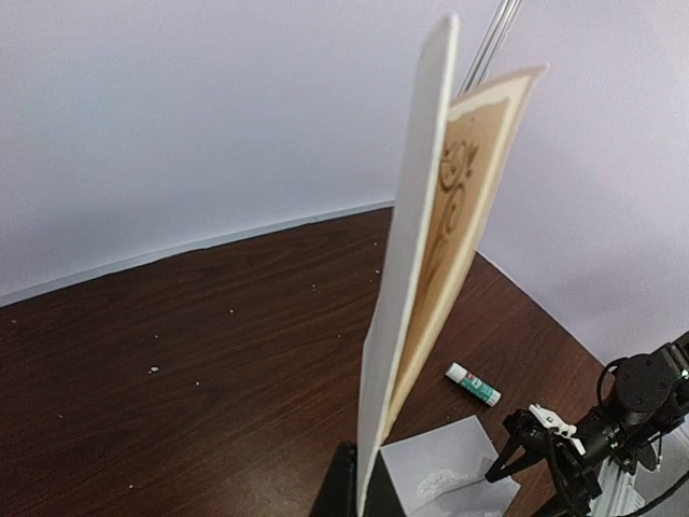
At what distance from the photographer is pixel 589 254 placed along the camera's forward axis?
708 millimetres

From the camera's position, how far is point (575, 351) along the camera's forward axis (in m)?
0.682

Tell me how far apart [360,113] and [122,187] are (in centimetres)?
43.6

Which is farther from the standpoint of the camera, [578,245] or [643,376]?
[578,245]

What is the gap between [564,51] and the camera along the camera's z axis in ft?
2.029

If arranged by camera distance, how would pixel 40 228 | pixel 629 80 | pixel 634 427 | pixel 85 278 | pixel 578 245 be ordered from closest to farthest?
pixel 634 427 → pixel 40 228 → pixel 85 278 → pixel 629 80 → pixel 578 245

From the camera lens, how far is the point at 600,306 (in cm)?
71.1

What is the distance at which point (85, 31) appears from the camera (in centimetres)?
25.5

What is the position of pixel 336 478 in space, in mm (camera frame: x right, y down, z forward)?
(-4, 47, 72)

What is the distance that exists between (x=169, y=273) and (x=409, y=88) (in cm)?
57.3

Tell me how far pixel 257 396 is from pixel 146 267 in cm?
25.7

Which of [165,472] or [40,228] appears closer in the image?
[165,472]

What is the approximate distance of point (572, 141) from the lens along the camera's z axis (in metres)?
0.674

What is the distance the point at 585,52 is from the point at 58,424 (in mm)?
1085

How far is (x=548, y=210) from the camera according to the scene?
757 millimetres

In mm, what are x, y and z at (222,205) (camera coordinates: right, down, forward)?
(-215, -105, 559)

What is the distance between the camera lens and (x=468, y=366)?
546 millimetres

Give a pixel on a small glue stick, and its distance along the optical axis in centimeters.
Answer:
[474, 385], 49.2 centimeters

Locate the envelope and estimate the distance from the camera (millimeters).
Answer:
(445, 472), 391 millimeters
